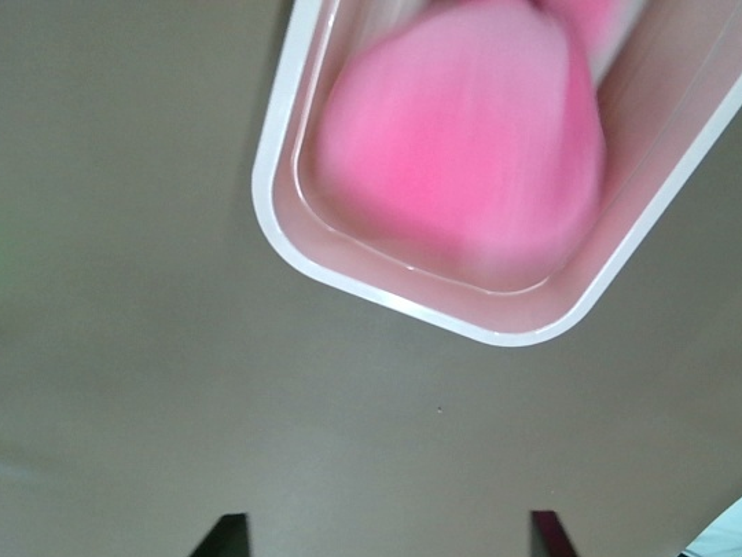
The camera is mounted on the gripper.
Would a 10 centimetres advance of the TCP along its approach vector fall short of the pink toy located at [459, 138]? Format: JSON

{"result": true}

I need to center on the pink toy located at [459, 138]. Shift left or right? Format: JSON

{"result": "right"}

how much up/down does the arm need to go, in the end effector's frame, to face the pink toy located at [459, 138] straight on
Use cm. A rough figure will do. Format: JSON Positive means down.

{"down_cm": -16}

